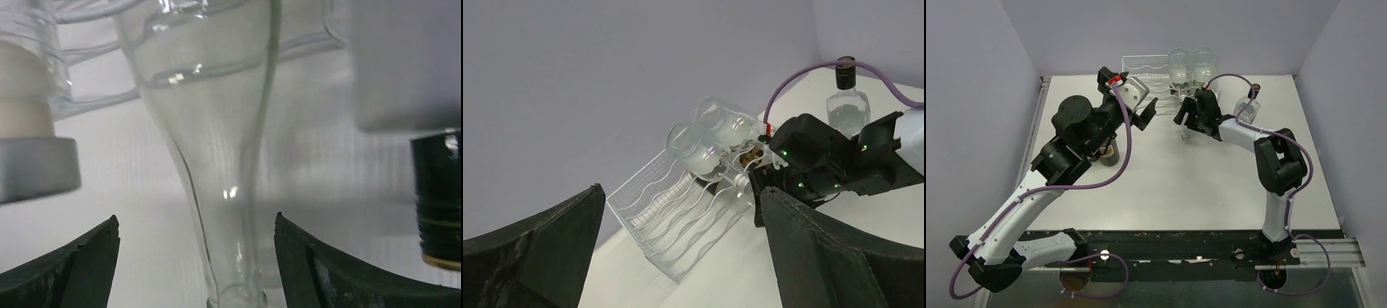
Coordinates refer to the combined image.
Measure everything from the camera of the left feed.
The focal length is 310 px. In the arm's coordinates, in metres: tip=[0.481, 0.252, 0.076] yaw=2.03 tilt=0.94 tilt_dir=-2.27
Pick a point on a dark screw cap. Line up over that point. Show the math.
Dark screw cap: at (435, 203)
Spot straight below the gripper: (240, 212)
Gap right in the picture ≈ 0.094 m
Gap up in the picture ≈ 0.014 m
Picture right, in the arm's axes = (cos(yaw), sin(yaw)) = (cos(2.03), sin(2.03)) = (-0.443, 0.896)
Picture up, in the arm's axes = (-sin(yaw), cos(yaw)) = (-0.896, -0.443)
Move = gap right × picture right + gap up × picture up = 0.094 × (-0.443, 0.896) + 0.014 × (-0.896, -0.443) = (-0.054, 0.078) m
Target = tip + move = (0.481, 0.252) + (-0.054, 0.078) = (0.427, 0.330) m
Length of the move = √((-0.054)² + 0.078²) = 0.095 m
Already lined up (within 0.02 m)? 0.095 ≥ 0.02, so no
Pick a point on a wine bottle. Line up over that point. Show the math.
Wine bottle: at (214, 151)
Spot straight below the gripper: (240, 212)
Gap right in the picture ≈ -0.016 m
Gap up in the picture ≈ 0.039 m
Picture right, in the arm's axes = (cos(yaw), sin(yaw)) = (cos(2.03), sin(2.03)) = (-0.443, 0.896)
Picture up, in the arm's axes = (-sin(yaw), cos(yaw)) = (-0.896, -0.443)
Move = gap right × picture right + gap up × picture up = -0.016 × (-0.443, 0.896) + 0.039 × (-0.896, -0.443) = (-0.028, -0.032) m
Target = tip + move = (0.481, 0.252) + (-0.028, -0.032) = (0.453, 0.220) m
Length of the move = √((-0.028)² + (-0.032)²) = 0.043 m
Already lined up (within 0.02 m)? 0.043 ≥ 0.02, so no
